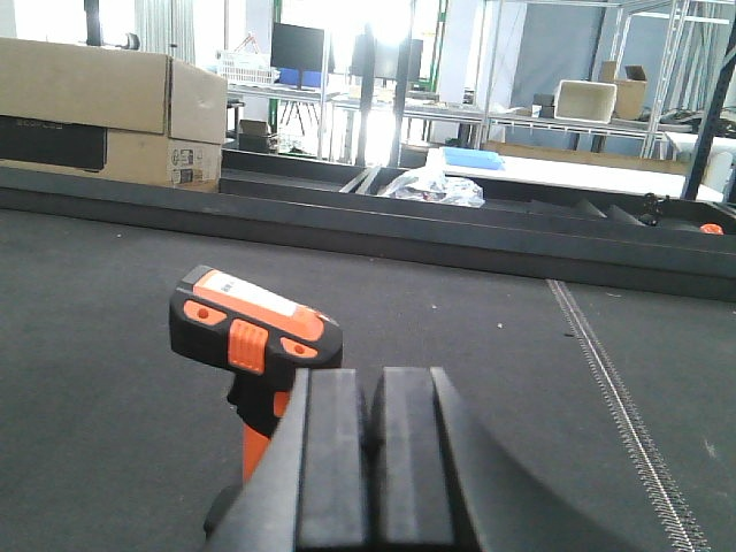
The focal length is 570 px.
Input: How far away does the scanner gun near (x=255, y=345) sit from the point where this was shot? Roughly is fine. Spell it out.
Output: Three hundred nineteen millimetres.
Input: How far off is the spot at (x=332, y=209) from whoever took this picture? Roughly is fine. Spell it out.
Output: Nine hundred sixty-five millimetres.
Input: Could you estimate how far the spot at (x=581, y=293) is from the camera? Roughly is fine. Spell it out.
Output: Eight hundred eighty-three millimetres.
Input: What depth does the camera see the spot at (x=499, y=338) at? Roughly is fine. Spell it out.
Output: Seven hundred eighteen millimetres.
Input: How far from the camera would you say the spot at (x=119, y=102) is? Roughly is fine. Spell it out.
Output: Nine hundred eighty-nine millimetres.
